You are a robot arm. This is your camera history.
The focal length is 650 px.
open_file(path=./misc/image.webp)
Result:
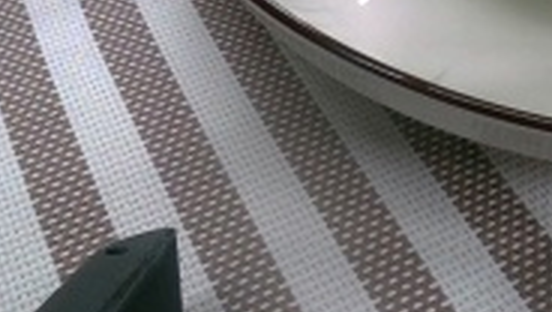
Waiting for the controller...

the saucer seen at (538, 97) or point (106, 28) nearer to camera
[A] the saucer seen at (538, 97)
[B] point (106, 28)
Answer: A
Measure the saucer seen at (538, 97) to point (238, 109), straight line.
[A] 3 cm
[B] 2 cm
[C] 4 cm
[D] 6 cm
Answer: D
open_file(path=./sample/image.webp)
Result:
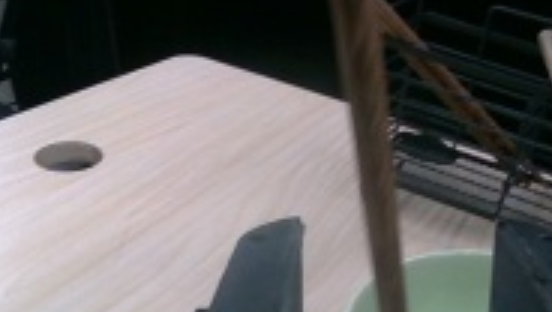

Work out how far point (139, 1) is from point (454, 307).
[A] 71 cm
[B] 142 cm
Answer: B
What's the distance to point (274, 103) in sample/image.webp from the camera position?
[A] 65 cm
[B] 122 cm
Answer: A
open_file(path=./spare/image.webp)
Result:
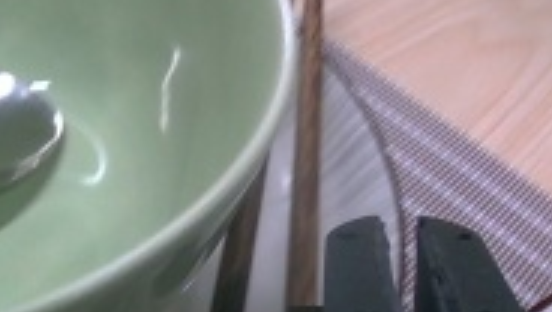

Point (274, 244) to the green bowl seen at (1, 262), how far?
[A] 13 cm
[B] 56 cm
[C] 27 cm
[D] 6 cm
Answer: D
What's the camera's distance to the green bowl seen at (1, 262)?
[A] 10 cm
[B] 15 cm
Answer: B
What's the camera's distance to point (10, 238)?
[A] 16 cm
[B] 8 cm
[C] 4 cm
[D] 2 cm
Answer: A
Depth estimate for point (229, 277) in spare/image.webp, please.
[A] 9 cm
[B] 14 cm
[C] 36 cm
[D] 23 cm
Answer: B
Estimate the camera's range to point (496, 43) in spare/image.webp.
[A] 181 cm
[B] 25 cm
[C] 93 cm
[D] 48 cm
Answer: B
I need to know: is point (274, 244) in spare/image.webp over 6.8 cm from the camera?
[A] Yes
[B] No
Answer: A
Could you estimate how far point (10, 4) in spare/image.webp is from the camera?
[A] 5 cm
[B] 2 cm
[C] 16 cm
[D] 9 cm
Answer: C
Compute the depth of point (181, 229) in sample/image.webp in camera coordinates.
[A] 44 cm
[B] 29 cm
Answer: A
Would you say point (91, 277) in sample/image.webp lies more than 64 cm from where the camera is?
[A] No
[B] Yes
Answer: A
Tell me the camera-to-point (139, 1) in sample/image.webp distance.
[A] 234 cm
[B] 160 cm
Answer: B
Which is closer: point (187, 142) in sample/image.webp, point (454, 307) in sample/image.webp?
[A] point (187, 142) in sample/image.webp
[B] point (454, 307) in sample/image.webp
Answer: B
